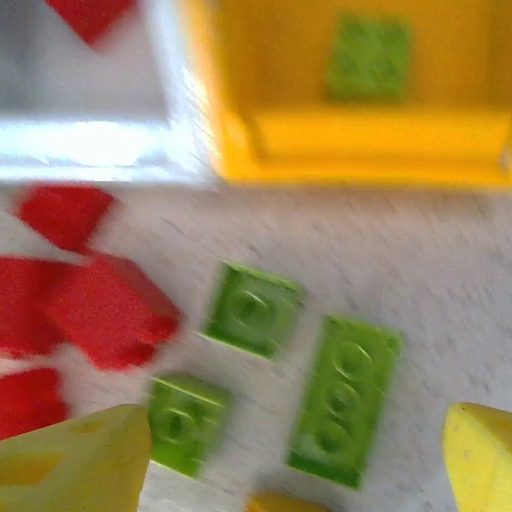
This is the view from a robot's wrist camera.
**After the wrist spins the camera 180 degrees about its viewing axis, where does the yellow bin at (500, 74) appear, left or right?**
left

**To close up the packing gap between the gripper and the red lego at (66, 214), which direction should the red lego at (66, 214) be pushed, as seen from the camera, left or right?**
right

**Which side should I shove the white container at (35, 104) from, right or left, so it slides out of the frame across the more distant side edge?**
left

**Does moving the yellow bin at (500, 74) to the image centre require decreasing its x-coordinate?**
yes

